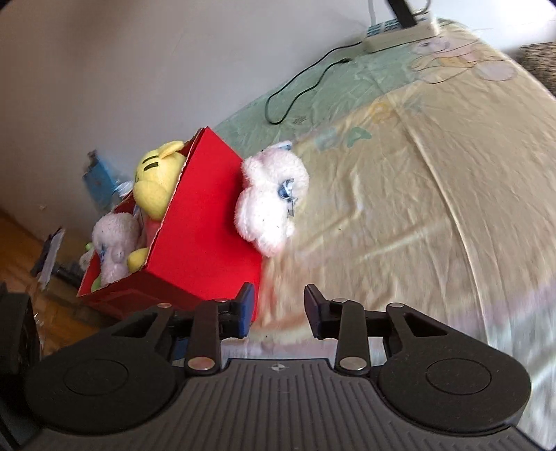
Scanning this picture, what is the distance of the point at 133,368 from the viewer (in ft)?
0.16

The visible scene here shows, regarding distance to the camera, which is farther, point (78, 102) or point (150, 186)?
point (78, 102)

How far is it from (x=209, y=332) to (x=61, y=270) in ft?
3.91

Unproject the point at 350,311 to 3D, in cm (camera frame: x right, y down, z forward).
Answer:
(2.5, 3.1, 8.6)

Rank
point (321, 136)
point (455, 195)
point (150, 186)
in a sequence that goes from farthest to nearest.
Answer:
point (321, 136)
point (150, 186)
point (455, 195)

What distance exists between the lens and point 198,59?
55.4 cm

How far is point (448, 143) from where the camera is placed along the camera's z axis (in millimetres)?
216

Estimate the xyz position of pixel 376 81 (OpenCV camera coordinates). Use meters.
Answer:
(0.154, -0.234, 0.354)

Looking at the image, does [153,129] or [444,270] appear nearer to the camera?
[444,270]

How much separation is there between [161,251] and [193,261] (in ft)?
0.11

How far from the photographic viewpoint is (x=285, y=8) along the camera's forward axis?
17.22 inches

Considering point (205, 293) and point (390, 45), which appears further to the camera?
point (390, 45)

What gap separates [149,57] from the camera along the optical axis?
0.54 meters

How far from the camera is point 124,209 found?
41.0 cm

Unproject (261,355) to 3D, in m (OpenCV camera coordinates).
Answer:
(-0.019, 0.124, 0.222)

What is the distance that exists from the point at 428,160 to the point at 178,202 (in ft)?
0.79

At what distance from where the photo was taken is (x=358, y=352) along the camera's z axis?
0.06 m

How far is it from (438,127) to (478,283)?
0.585 ft

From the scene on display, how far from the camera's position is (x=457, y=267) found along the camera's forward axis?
15.9 centimetres

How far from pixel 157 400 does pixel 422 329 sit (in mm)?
80

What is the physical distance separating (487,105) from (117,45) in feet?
2.77

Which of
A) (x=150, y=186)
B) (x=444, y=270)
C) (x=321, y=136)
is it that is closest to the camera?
(x=444, y=270)

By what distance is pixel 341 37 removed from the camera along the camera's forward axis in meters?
0.48
